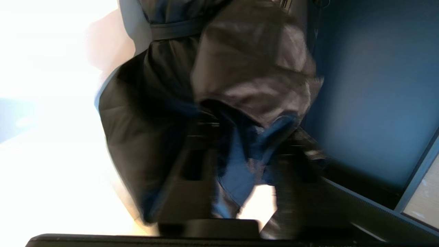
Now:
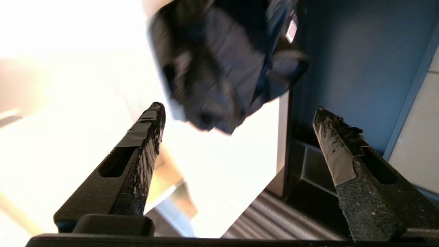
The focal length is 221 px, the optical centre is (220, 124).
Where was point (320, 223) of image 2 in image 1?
out of view
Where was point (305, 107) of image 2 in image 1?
[314, 132]
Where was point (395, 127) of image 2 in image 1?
[421, 164]
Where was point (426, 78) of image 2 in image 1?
out of view
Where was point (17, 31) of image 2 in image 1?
out of view
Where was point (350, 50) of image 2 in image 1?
[369, 75]
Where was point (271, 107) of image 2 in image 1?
hidden
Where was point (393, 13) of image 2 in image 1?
[428, 36]
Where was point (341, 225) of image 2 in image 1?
out of view
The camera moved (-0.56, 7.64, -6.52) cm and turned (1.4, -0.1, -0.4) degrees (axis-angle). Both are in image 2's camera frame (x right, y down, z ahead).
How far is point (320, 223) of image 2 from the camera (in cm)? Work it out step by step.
In image 1: out of view, so can't triangulate
Estimated depth ≈ 70.9 cm
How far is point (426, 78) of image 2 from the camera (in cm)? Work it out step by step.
In image 1: out of view, so can't triangulate
Estimated depth ≈ 37.8 cm
